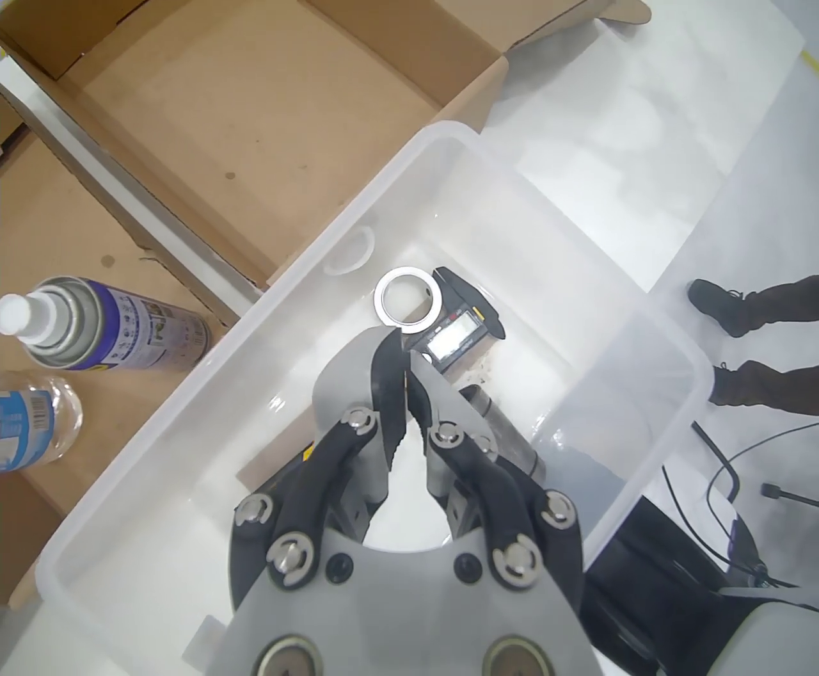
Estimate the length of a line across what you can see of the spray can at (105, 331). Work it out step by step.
True span ≈ 4.0 cm
Opposite edges: (105, 285), (105, 369)
Span in the image = 369 - 285 = 84 px
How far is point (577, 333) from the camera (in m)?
0.245
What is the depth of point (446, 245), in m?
0.242
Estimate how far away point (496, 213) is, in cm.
17.1
